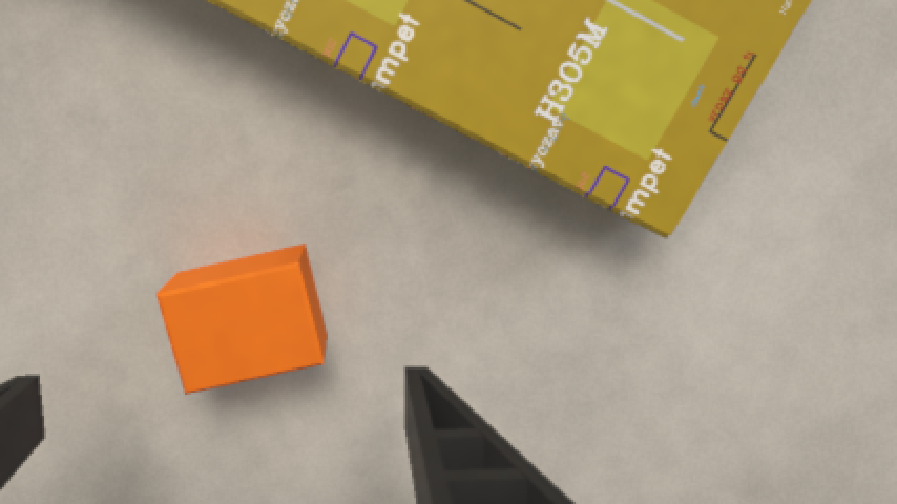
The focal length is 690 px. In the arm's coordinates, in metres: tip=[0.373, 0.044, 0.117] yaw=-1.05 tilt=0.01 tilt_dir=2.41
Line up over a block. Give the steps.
Block: pixel (244, 320)
Spot straight below the gripper: (240, 364)
Offset right in the image ~ 0.001 m
Offset up in the image ~ 0.010 m
Image right, in the arm's axes = (cos(yaw), sin(yaw)) = (cos(-1.05), sin(-1.05)) = (0.498, -0.867)
Image up, in the arm's axes = (-sin(yaw), cos(yaw)) = (0.867, 0.498)
Move = offset right * image right + offset up * image up = 0.001 * (0.498, -0.867) + 0.010 * (0.867, 0.498) = (0.009, 0.004) m
Goal = tip + move = (0.373, 0.044) + (0.009, 0.004) = (0.382, 0.048) m
Distance to move = sqrt(0.009**2 + 0.004**2) = 0.010 m
Lined up already (within 0.02 m)? 0.010 < 0.02, so yes
